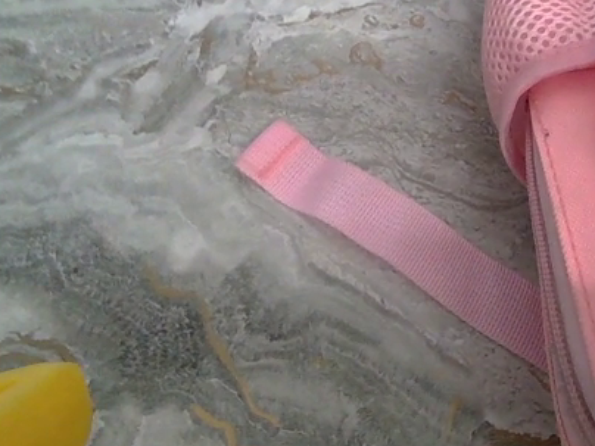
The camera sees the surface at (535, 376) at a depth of 172 millimetres.
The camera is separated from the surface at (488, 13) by 172 millimetres.
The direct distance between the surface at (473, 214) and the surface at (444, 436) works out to 75 millimetres.
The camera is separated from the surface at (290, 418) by 165 millimetres.
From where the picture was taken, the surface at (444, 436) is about 163 millimetres away.
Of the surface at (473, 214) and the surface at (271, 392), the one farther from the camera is the surface at (473, 214).
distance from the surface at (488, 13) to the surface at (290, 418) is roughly 135 millimetres
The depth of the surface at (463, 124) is 219 millimetres.
